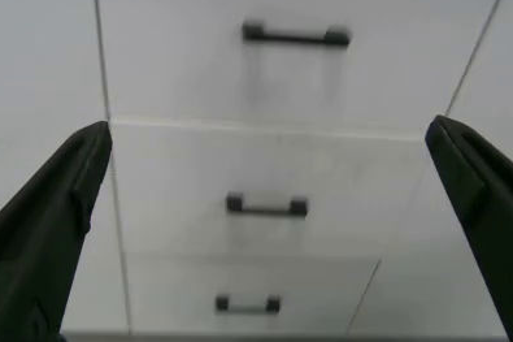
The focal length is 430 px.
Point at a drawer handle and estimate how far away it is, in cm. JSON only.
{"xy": [337, 37], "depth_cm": 40.4}
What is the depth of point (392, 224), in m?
0.584
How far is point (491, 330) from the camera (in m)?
0.800
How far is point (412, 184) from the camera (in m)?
0.542
